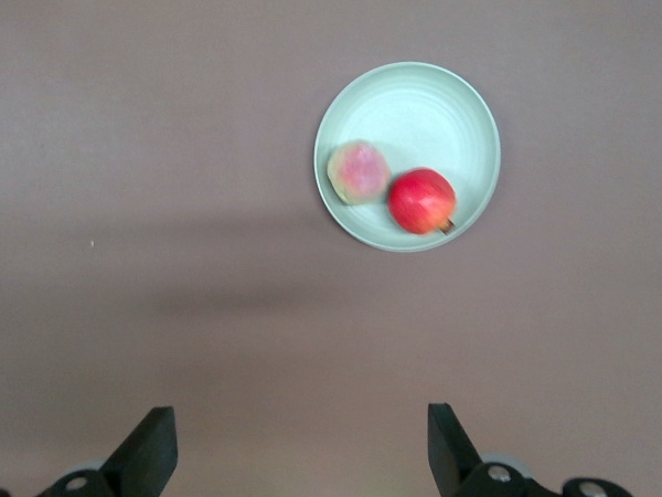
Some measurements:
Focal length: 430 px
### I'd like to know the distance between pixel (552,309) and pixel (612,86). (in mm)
about 289 millimetres

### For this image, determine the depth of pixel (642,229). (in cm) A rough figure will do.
about 55 centimetres

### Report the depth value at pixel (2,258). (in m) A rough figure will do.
about 0.59 metres

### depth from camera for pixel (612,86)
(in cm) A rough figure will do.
about 52 centimetres

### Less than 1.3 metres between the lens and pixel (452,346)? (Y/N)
Y

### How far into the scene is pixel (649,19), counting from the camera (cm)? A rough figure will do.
about 50 centimetres

